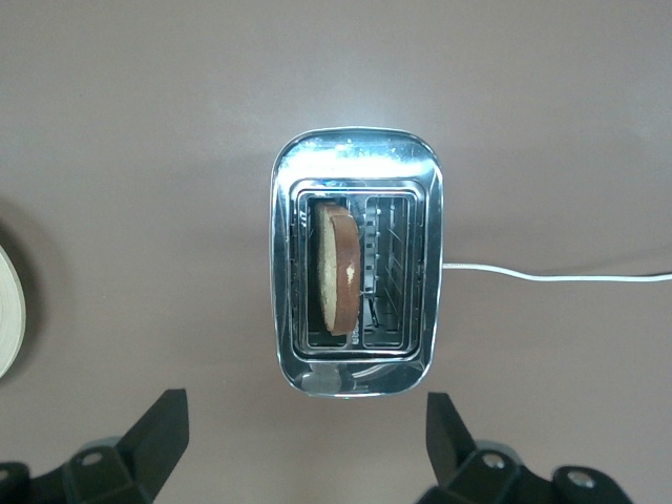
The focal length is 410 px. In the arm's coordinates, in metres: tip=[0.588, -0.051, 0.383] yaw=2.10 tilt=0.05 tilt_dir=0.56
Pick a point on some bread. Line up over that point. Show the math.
Bread: at (339, 263)
Going straight down, the gripper lands at: (323, 287)
Offset right in the image ≈ 0.013 m
Offset up in the image ≈ 0.027 m
Image right, in the arm's axes = (cos(yaw), sin(yaw)) = (cos(2.10), sin(2.10)) = (-0.505, 0.863)
Image up, in the arm's axes = (-sin(yaw), cos(yaw)) = (-0.863, -0.505)
Move = offset right × image right + offset up × image up = 0.013 × (-0.505, 0.863) + 0.027 × (-0.863, -0.505) = (-0.030, -0.002) m
Target = tip + move = (0.588, -0.051) + (-0.030, -0.002) = (0.558, -0.053) m
Length of the move = √((-0.030)² + (-0.002)²) = 0.030 m
Lined up before moving (within 0.02 m)? 0.030 ≥ 0.02, so no
